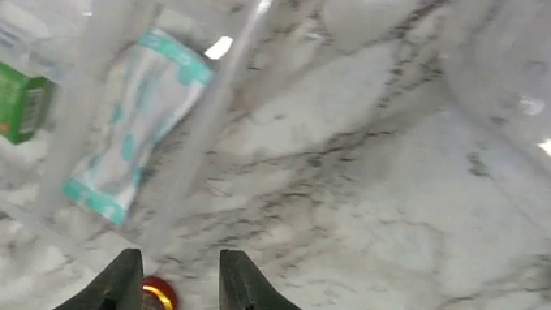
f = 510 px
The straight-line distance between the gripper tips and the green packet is 11.9 centimetres.
